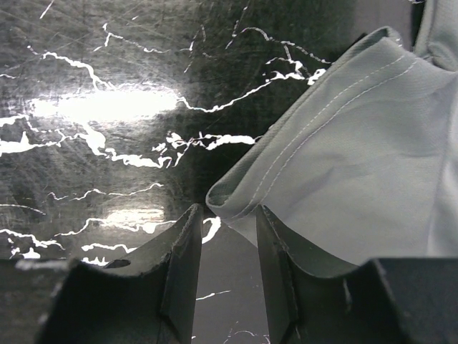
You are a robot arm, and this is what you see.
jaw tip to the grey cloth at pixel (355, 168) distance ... 0.079 m
